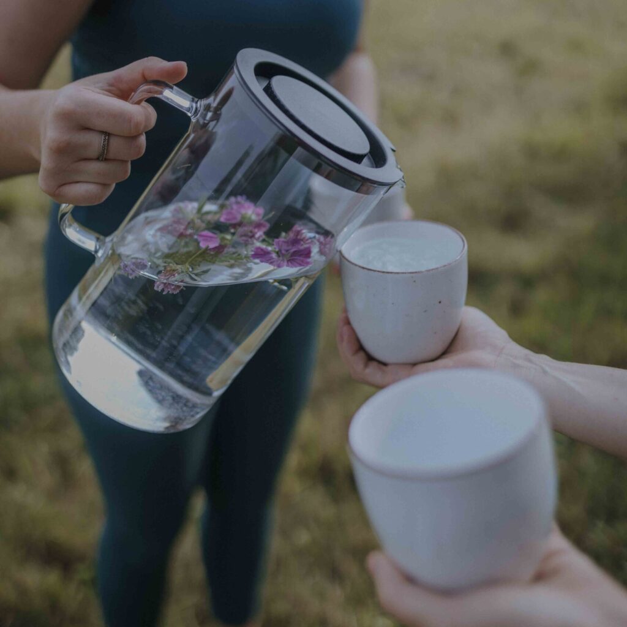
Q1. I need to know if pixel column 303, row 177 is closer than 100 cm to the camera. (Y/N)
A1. Y.

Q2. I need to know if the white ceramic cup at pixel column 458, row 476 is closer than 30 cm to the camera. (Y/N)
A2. N.

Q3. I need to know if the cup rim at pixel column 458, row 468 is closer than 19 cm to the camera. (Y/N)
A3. N.

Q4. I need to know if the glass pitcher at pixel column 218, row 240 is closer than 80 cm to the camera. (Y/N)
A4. Y.

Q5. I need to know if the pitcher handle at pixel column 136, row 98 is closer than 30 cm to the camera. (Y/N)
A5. N.

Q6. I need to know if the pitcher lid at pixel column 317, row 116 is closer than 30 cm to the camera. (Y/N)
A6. N.

